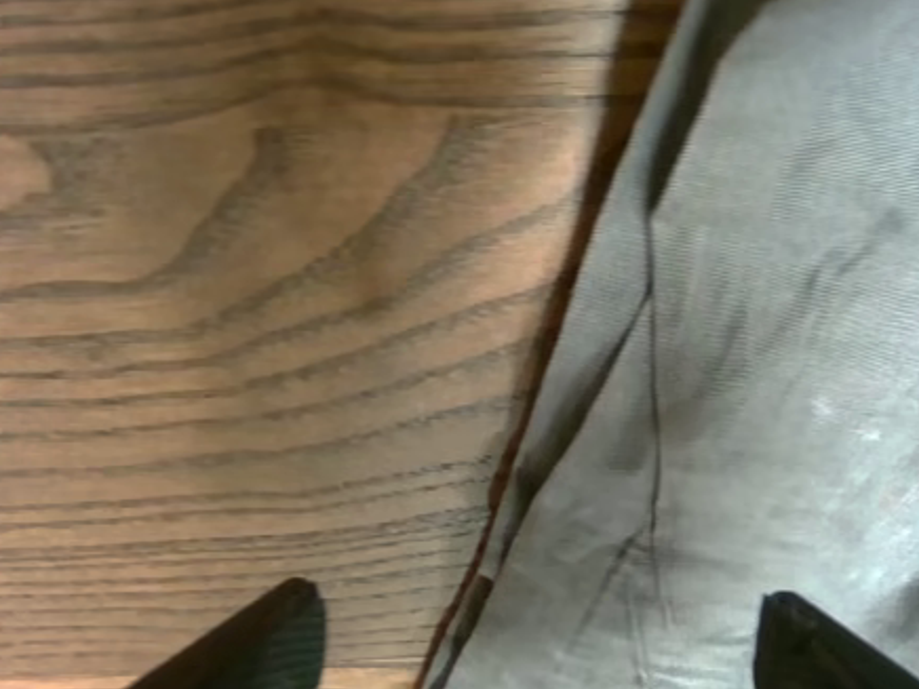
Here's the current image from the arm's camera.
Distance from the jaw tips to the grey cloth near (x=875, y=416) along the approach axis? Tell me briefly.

0.044 m more.

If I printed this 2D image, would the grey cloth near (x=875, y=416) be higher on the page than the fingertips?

Yes.

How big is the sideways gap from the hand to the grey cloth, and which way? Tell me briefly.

For the grey cloth: 0.064 m to the right.

